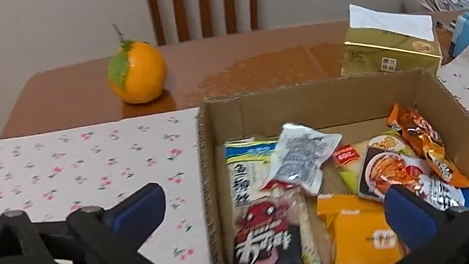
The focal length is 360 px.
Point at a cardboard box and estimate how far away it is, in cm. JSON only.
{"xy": [464, 133], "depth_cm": 31.9}
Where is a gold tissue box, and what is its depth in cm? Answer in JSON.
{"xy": [390, 50], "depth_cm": 44.2}
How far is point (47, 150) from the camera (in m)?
0.38
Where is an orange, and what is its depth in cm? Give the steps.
Position in the image: (138, 78)
Endpoints: (132, 104), (141, 41)
Size in the image = √((141 - 132)² + (104 - 41)²) = 64 px
Actual size ≈ 8.1 cm
Distance = focal length × actual size / size in the image = 360 × 8.1 / 64 = 45.6 cm
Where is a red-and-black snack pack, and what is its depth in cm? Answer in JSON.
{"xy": [265, 242], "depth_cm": 24.1}
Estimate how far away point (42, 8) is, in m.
1.03
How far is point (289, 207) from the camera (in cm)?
26.2
